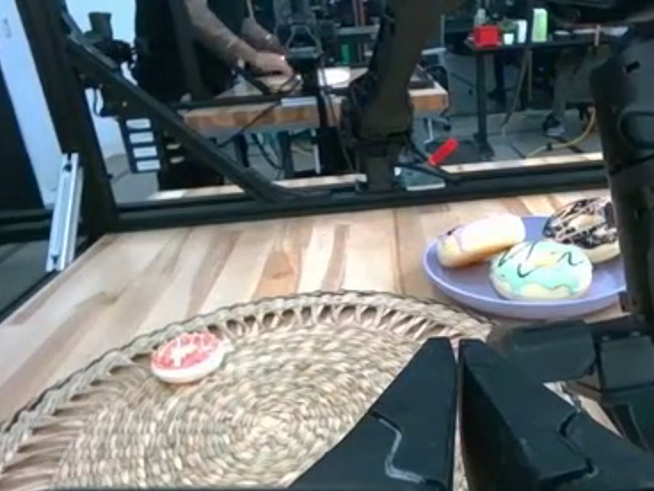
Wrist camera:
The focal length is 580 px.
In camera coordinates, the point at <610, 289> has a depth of 45.0cm.
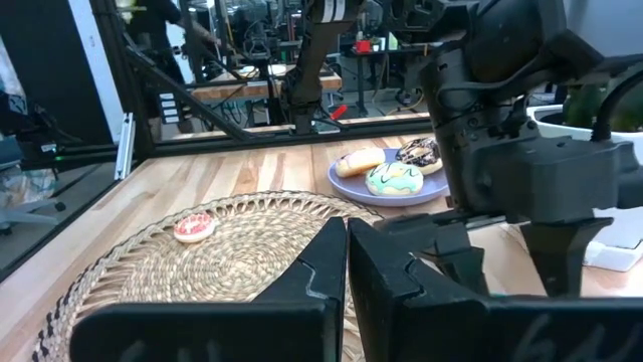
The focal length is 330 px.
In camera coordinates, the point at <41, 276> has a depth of 37.6cm.
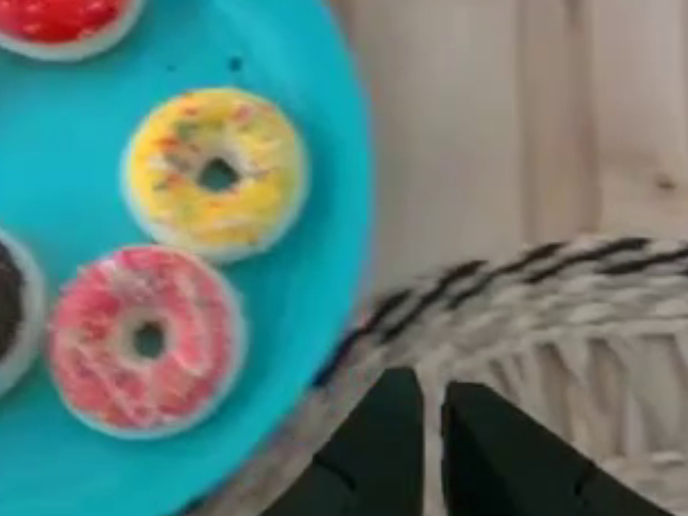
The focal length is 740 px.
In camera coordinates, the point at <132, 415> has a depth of 17.9cm.
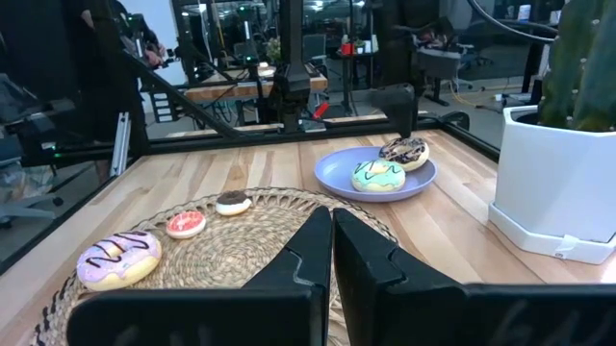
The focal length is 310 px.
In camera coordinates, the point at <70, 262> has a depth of 38.3cm.
